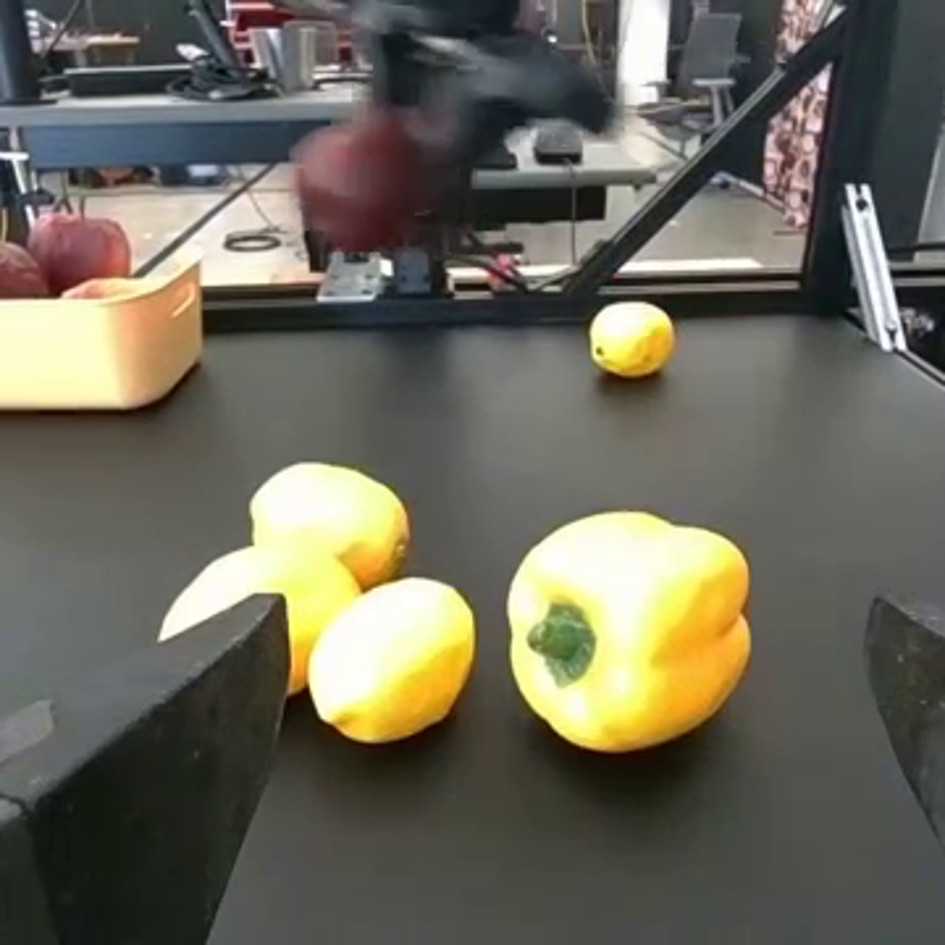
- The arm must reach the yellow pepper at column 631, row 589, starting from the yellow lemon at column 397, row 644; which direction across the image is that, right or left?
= right
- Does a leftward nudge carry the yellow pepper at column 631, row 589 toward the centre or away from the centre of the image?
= toward the centre
